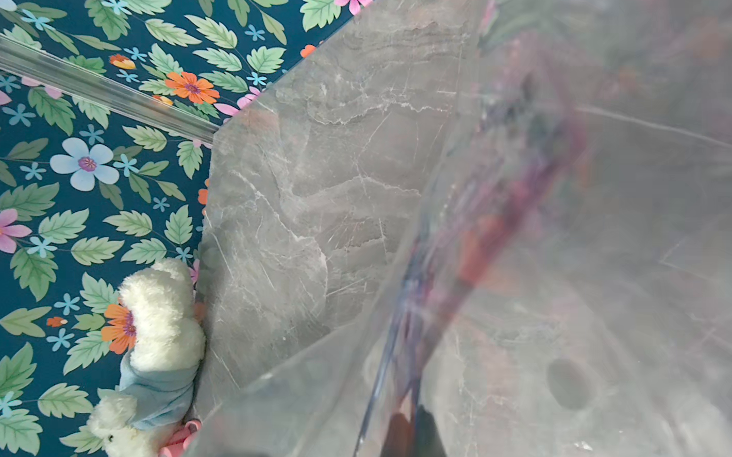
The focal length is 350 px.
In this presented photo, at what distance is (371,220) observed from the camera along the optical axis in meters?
0.390

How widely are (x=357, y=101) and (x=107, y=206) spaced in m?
0.529

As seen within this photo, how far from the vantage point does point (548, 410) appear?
0.228m

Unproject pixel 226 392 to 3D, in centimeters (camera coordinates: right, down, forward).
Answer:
(-20.6, 23.3, 54.6)

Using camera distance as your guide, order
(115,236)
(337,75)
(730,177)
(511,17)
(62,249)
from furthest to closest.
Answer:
(115,236) → (62,249) → (337,75) → (511,17) → (730,177)

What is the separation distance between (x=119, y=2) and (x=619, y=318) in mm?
704

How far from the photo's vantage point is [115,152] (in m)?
0.713

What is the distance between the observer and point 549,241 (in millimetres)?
248

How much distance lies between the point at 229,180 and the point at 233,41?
0.222m

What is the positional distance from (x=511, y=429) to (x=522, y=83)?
0.261 m

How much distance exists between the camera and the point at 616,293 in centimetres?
21.1

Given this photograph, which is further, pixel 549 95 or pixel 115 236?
pixel 115 236

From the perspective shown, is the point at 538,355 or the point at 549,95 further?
the point at 549,95

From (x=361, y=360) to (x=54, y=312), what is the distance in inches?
21.76

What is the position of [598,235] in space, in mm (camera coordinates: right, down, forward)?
(163, 5, 225)

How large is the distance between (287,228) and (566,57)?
386 millimetres

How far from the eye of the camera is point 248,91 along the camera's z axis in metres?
0.706

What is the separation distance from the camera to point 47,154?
646mm

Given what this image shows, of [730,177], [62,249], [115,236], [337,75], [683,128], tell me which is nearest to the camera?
[730,177]

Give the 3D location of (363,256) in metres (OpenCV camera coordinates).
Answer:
(0.000, 0.029, 0.389)

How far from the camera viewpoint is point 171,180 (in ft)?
2.534

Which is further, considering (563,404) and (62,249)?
(62,249)

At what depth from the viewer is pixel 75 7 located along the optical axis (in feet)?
1.811
